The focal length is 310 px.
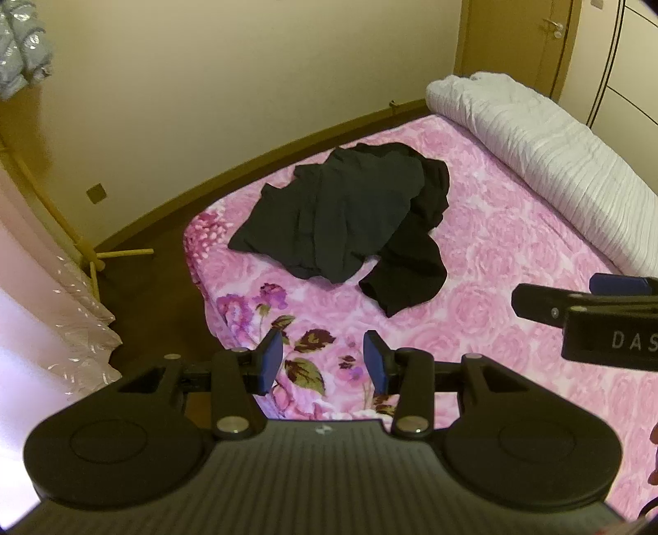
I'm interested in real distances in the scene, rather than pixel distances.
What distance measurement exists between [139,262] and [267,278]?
106.3 centimetres

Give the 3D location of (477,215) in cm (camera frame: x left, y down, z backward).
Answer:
(-37.8, -12.7, -66.8)

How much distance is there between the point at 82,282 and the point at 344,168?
1185 mm

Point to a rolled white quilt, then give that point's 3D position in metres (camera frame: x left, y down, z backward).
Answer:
(547, 148), at (-0.660, -0.347, -0.665)

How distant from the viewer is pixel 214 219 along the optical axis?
0.68 meters

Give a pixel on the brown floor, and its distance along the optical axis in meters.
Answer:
[136,296], 1.192 meters

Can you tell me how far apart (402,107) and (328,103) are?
0.70 m

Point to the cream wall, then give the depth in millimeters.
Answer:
[247,82], 1306 millimeters

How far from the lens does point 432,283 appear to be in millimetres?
542

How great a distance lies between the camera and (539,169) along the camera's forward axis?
0.68 metres

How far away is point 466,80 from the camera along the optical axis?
89.6 cm

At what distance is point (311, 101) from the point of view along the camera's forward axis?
1.61 meters

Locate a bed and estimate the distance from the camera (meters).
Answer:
[480, 288], 0.551 meters

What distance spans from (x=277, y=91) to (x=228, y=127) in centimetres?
33.0

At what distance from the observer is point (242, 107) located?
139.1 cm

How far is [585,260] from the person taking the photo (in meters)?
0.58

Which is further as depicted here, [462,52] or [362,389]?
[462,52]

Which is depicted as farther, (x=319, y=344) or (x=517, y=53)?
(x=517, y=53)

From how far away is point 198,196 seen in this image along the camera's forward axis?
5.107 feet

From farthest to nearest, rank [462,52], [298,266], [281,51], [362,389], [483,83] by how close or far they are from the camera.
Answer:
[462,52] > [281,51] > [483,83] > [298,266] > [362,389]

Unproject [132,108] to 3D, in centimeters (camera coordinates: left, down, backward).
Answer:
(84.0, -70.6, -103.7)
